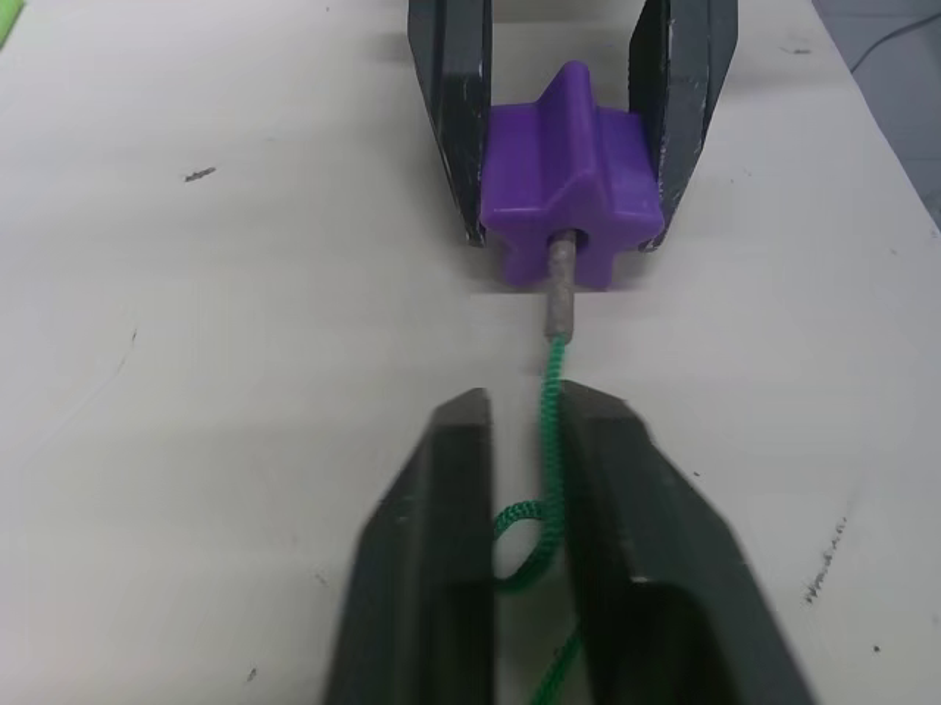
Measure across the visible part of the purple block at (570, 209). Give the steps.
Physical size ≈ 3.7 cm
Edges: (541, 95), (590, 286)
Size in the image = sqrt((590 - 541)^2 + (286 - 95)^2) = 197 px
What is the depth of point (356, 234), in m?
0.122
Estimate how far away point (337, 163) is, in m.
0.134
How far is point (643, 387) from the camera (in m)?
0.102
